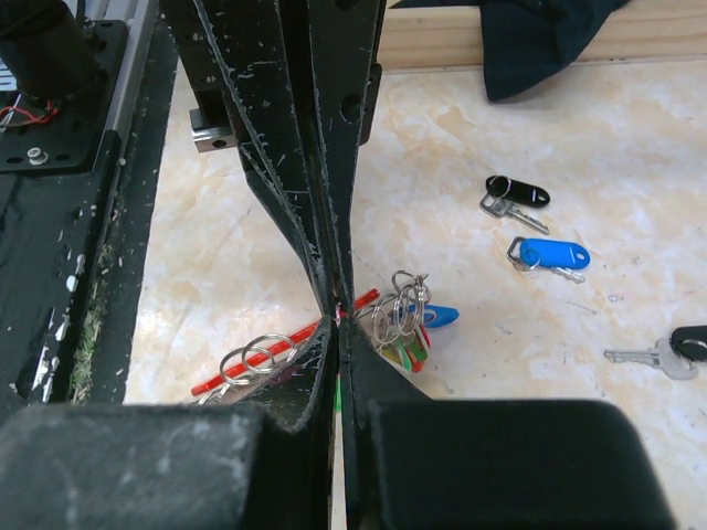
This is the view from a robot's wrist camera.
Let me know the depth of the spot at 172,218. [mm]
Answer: 313
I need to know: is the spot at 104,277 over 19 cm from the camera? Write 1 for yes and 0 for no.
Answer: 1
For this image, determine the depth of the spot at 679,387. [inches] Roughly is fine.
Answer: 10
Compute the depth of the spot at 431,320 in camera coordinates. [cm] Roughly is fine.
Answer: 27
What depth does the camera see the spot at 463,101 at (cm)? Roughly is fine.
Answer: 38
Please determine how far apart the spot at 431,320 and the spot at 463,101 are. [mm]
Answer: 220
